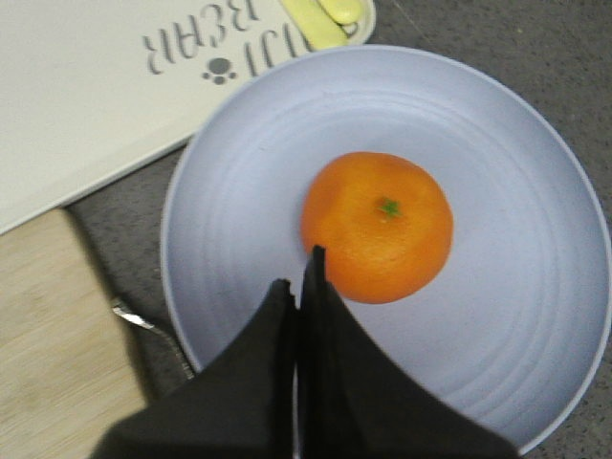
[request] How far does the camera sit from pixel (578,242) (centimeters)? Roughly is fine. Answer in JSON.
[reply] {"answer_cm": 24}
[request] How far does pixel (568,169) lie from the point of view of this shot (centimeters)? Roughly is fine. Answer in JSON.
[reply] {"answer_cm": 25}
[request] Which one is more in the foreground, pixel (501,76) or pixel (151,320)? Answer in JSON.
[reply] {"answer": "pixel (151,320)"}
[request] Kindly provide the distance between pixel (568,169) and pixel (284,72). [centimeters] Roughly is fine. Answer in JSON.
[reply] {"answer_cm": 16}
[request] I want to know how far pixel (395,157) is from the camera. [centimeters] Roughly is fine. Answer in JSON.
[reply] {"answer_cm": 23}
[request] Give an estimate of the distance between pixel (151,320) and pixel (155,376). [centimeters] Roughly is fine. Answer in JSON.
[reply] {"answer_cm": 3}
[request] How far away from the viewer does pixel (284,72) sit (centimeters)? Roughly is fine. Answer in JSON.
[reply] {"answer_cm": 26}
